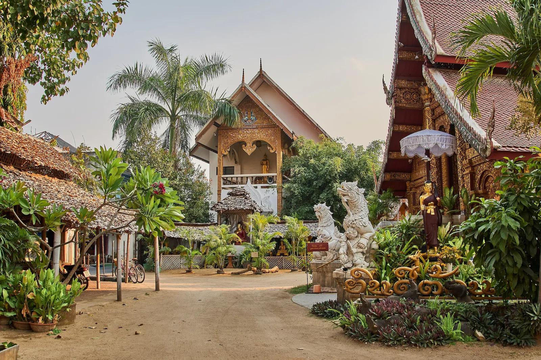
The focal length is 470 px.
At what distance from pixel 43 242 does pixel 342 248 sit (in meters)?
6.07

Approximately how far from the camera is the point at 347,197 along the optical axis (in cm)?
1069

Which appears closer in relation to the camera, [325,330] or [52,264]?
[325,330]

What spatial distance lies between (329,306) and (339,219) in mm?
15482

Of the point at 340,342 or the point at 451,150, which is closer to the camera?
the point at 340,342

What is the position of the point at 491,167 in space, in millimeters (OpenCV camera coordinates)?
(4836, -282, 10375)

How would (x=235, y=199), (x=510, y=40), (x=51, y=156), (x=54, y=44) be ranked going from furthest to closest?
(x=235, y=199) → (x=51, y=156) → (x=54, y=44) → (x=510, y=40)

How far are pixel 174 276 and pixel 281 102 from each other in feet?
41.0

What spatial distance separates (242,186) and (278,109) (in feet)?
18.0

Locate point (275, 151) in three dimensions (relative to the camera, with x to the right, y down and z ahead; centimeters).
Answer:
(28, -154, 2567)

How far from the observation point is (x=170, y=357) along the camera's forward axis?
608 cm

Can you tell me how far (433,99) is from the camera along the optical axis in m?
13.2

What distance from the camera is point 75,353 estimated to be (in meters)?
6.39

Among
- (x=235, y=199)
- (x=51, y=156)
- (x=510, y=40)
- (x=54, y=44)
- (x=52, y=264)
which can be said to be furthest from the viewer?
(x=235, y=199)

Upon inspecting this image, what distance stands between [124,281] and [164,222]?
31.4 ft

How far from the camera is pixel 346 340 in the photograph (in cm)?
678

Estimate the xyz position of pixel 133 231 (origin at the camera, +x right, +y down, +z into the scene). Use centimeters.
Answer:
(-460, 175, 1587)

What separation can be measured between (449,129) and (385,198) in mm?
3603

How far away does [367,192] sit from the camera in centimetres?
2439

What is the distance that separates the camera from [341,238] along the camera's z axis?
10852 millimetres

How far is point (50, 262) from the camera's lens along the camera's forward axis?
464 inches

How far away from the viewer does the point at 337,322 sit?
7723 mm

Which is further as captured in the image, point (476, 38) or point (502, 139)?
point (502, 139)
